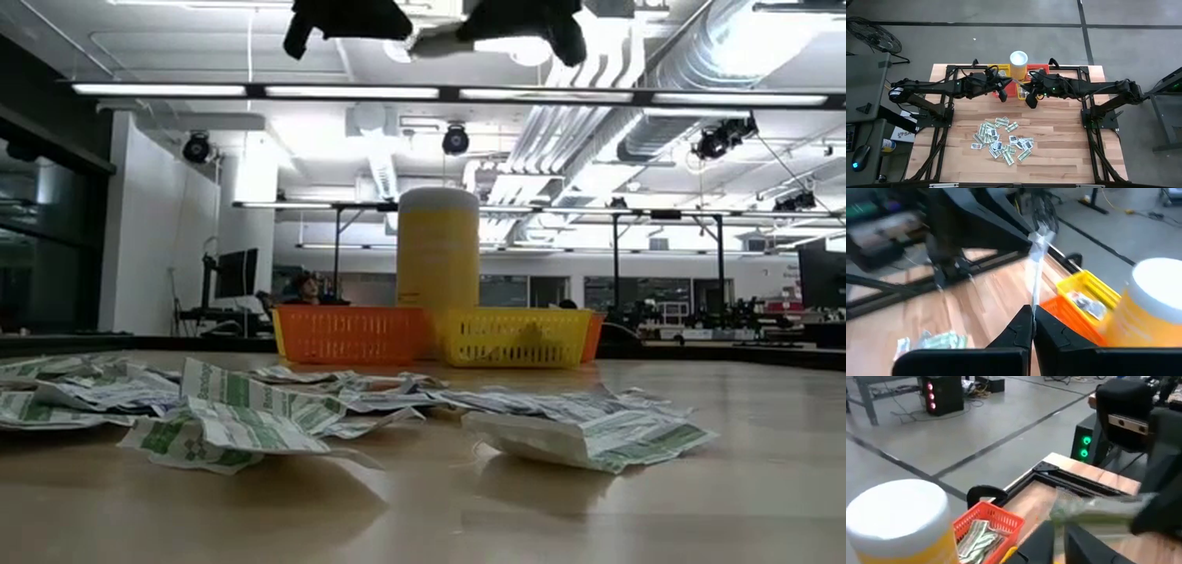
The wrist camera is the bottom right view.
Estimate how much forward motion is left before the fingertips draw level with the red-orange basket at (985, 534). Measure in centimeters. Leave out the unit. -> 33.0
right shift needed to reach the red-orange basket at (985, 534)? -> no
